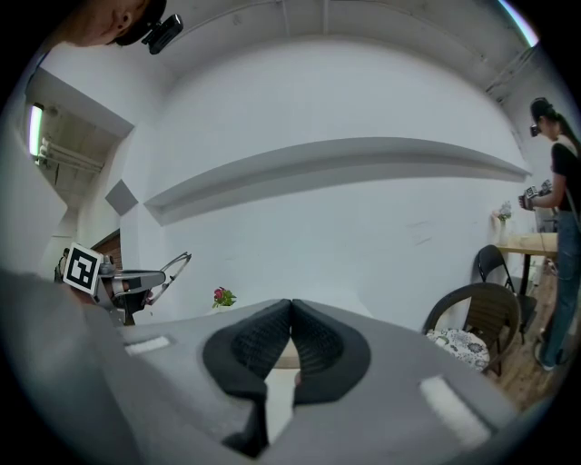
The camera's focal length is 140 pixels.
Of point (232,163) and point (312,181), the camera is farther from point (312,181).
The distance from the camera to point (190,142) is 61 cm.
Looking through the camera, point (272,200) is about 70 cm away.
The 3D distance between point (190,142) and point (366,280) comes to 125 cm.
